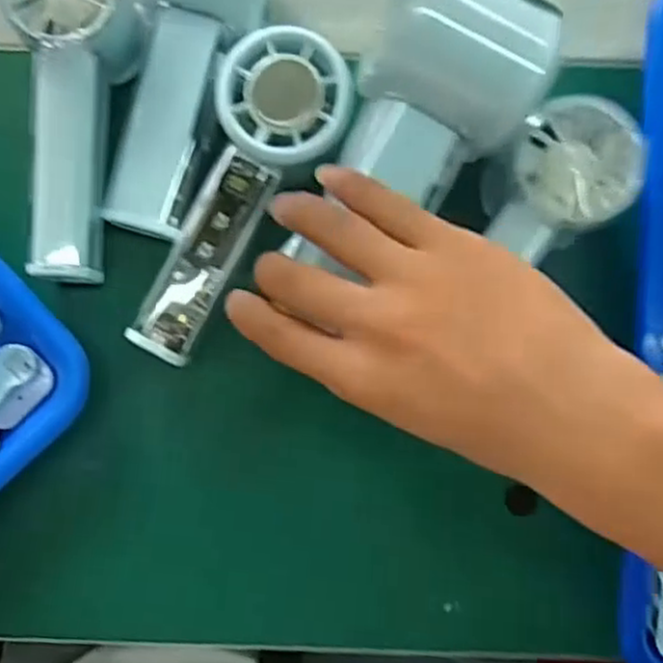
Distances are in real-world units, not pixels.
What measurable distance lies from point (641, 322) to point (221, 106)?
212mm

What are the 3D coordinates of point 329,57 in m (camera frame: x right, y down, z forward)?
(-0.002, -0.116, 0.322)

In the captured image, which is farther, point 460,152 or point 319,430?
point 319,430

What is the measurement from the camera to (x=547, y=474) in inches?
9.17

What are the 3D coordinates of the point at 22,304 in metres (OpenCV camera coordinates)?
(-0.148, -0.013, 0.337)

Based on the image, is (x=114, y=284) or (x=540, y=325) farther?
(x=114, y=284)

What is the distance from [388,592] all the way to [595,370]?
0.770ft

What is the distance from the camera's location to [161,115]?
343mm

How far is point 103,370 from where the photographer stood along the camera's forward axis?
0.355 m

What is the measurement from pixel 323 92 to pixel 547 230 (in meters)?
0.115

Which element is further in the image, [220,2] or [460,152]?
[220,2]

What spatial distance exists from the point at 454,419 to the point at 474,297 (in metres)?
0.039

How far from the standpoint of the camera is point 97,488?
0.353 metres

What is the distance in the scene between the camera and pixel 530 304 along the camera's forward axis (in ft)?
0.781

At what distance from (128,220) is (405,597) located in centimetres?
25.7

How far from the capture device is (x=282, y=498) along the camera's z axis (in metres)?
0.396

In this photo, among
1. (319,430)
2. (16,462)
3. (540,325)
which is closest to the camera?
(540,325)

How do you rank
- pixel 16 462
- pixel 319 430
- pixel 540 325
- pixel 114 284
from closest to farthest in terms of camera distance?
pixel 540 325 → pixel 16 462 → pixel 114 284 → pixel 319 430

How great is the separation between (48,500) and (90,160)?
166mm

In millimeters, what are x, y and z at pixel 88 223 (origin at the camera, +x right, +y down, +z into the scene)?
(-113, -50, 331)

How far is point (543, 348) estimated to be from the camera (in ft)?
0.756

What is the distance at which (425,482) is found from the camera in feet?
1.363

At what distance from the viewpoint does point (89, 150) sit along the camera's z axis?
0.332 meters
